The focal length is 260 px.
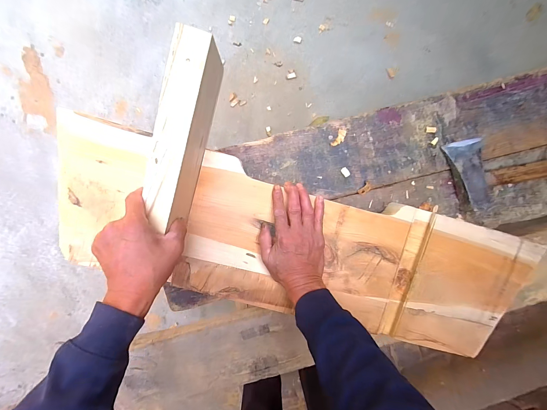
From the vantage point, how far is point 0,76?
38.84 inches

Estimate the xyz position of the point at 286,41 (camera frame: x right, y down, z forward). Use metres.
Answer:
(0.052, -0.645, 1.027)

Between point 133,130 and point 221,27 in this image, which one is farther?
point 221,27

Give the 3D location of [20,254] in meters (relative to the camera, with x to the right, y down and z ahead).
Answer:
(-1.009, 0.199, 1.023)

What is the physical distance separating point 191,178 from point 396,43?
105.7cm

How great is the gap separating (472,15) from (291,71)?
2.562 feet

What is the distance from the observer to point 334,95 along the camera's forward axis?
1.053 m

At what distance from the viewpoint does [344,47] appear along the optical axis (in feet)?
3.433

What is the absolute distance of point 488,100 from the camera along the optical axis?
0.516m

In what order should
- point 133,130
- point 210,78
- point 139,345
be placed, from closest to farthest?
point 210,78
point 133,130
point 139,345

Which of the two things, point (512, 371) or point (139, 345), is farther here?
point (512, 371)

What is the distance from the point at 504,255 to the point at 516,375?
129.2cm

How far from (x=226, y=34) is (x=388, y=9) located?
63.9 cm

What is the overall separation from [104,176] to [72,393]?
1.036 feet

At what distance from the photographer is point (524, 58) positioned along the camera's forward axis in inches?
51.45

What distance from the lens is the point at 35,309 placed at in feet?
3.543

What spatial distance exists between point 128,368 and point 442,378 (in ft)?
4.453

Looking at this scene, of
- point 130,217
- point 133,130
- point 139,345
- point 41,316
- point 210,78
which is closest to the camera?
point 130,217

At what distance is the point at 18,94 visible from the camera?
99.5 centimetres

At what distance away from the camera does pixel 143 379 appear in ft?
1.870

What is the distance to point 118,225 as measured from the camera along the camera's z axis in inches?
12.11

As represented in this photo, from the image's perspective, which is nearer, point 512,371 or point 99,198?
point 99,198

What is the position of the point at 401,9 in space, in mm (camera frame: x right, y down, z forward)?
(496, -759, 1008)
